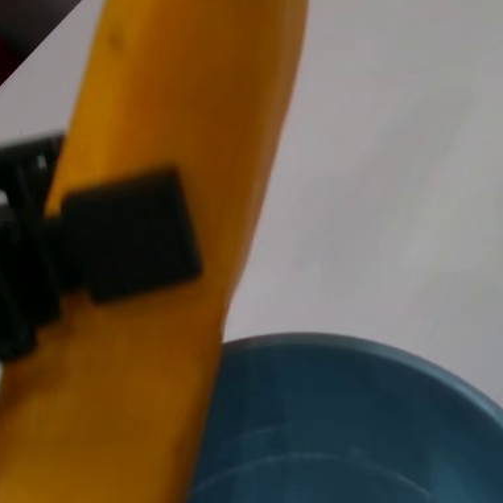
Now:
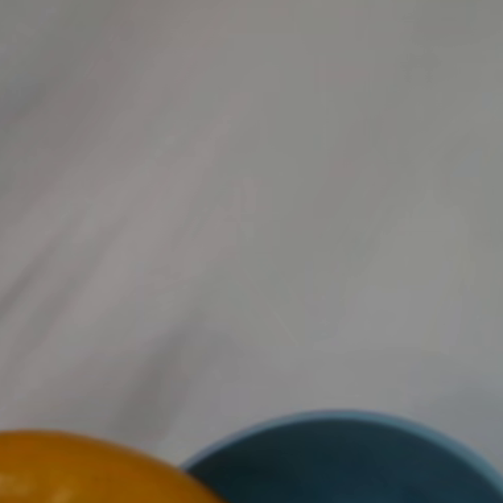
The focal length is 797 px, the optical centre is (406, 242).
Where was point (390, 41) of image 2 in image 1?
out of view
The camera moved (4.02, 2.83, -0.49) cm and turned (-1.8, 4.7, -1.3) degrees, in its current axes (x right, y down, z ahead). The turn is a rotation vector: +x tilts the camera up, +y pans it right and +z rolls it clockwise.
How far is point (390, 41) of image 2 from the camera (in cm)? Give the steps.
Match in image 1: out of view, so can't triangulate
Depth by eye: about 42.9 cm
